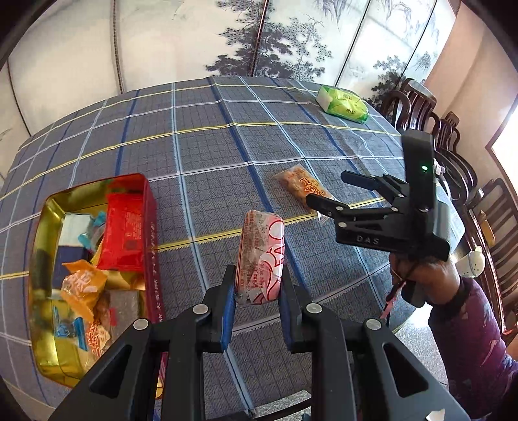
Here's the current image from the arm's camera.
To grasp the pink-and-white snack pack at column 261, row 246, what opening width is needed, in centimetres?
Approximately 2.5 cm
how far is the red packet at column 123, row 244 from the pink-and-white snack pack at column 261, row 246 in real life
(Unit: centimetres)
Approximately 15.6 cm
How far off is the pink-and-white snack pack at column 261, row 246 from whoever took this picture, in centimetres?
Approximately 10.8 cm
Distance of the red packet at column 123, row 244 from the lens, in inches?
Approximately 6.8 in
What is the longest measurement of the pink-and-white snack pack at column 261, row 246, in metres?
Approximately 0.052 m
